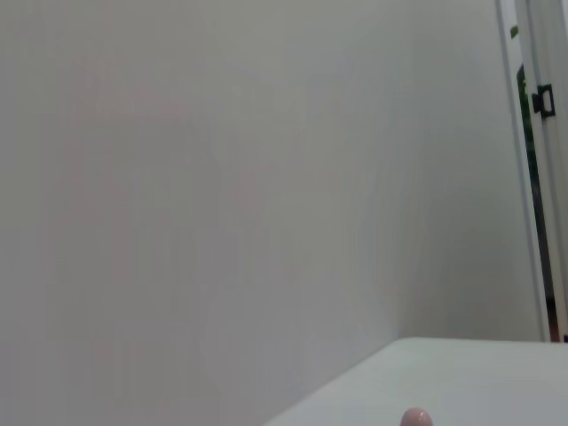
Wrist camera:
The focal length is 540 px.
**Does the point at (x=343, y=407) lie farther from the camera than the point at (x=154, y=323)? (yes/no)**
Yes.

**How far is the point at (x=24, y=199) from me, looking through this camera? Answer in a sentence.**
The camera is 37.5 cm from the point at (x=24, y=199).

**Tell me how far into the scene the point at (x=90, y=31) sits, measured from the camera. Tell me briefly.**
Depth: 42.9 cm.

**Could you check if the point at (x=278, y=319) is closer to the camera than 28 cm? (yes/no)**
No.

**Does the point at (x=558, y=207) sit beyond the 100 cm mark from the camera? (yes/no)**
Yes.

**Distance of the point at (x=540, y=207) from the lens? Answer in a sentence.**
It's roughly 213.0 cm from the lens.

